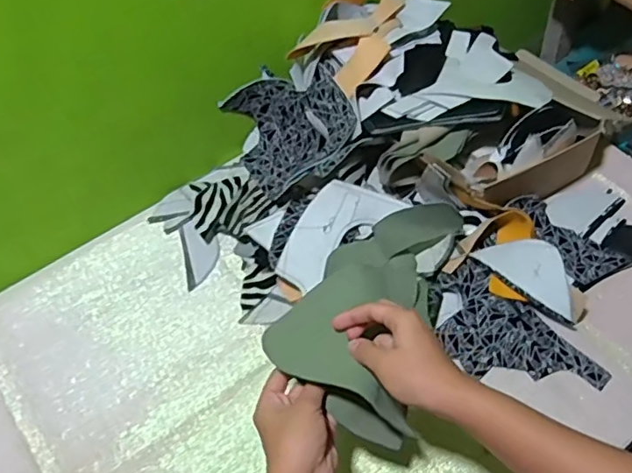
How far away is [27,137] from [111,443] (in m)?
0.327

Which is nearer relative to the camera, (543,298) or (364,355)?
(364,355)

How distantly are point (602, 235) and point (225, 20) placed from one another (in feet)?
1.729

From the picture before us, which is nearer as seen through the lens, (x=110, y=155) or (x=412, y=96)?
(x=412, y=96)

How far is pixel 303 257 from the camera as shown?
684mm

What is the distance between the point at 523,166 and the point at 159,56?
0.427m

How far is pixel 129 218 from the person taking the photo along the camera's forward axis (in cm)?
78.8

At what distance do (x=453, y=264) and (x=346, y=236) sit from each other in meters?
0.137

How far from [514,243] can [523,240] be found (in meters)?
0.011

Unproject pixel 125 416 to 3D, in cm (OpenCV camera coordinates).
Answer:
(-19.0, 18.8, 65.3)

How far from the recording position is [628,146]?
33.32 inches

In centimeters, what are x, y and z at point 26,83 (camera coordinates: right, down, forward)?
(-27.1, -14.9, 62.1)

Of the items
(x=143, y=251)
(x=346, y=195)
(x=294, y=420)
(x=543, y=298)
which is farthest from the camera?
(x=143, y=251)

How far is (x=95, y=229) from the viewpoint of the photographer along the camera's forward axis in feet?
2.564

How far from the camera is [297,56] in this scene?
739 millimetres

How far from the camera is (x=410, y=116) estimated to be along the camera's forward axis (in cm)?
65.0

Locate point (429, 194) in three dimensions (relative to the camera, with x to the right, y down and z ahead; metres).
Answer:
(0.143, -0.052, 0.695)

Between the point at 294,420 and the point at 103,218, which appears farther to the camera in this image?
the point at 103,218

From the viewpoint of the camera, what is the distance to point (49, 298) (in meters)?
0.748

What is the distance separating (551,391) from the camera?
0.587 meters

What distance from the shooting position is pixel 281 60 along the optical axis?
0.763m

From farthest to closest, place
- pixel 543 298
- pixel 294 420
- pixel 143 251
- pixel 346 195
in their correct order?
pixel 143 251
pixel 346 195
pixel 543 298
pixel 294 420

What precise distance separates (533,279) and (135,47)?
0.501 m
